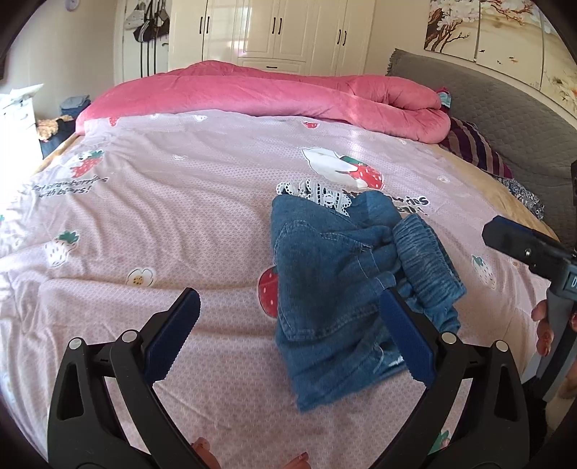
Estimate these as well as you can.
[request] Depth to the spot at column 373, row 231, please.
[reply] The depth is 0.212m.
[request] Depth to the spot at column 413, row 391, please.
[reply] The depth is 0.129m.
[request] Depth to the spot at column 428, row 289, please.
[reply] The depth is 0.144m.
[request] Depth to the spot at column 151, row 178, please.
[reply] The depth is 0.304m.
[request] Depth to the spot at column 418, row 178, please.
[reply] The depth is 0.405m.
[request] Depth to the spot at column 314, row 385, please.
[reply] The depth is 0.106m.
